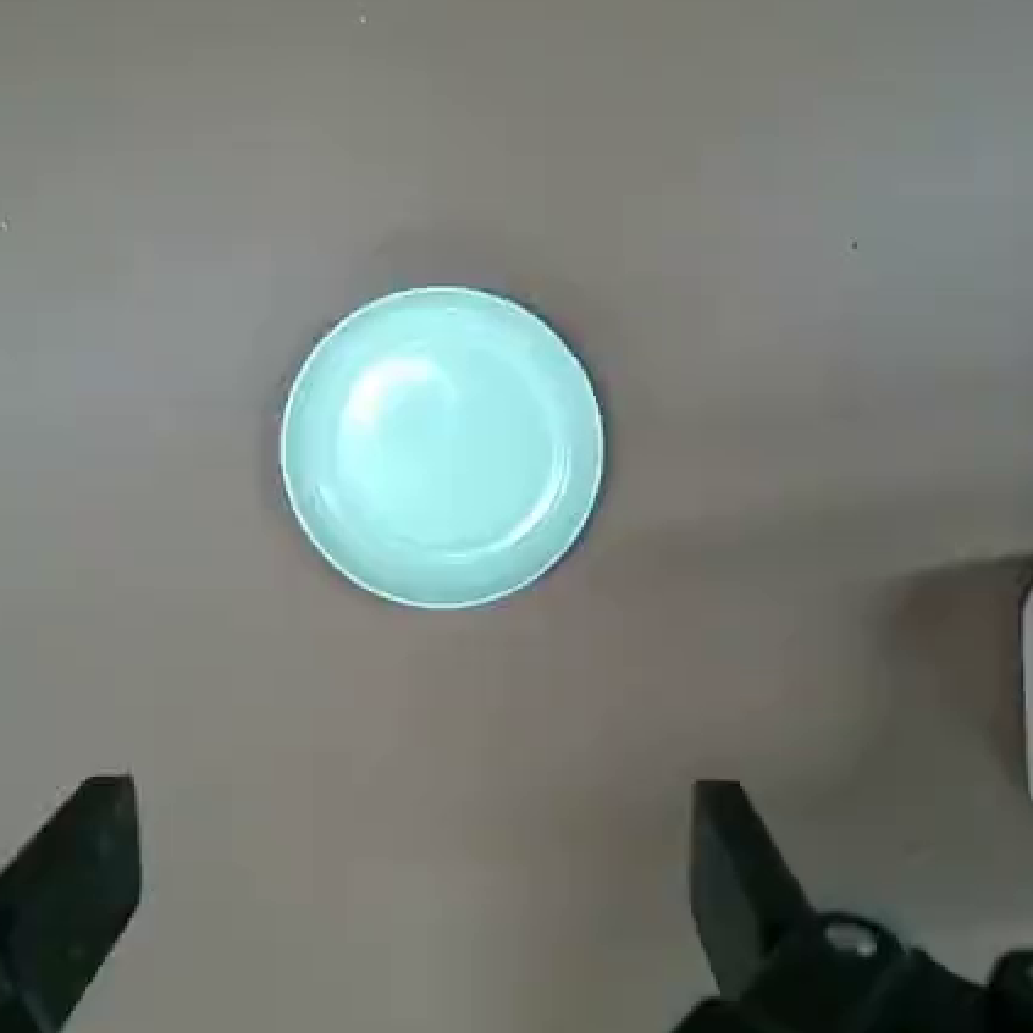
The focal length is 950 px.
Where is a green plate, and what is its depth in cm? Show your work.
Pixel: (443, 423)
Edge pixels: (282, 448), (601, 448)
Span in the image = 601 - 282 = 319 px
True span: about 20.0 cm
Depth = focal length * true span / span in the image = 950 * 20.0 / 319 = 59.6 cm
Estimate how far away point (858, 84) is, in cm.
58.5
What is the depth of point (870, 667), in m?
0.627
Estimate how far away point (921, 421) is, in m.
0.609
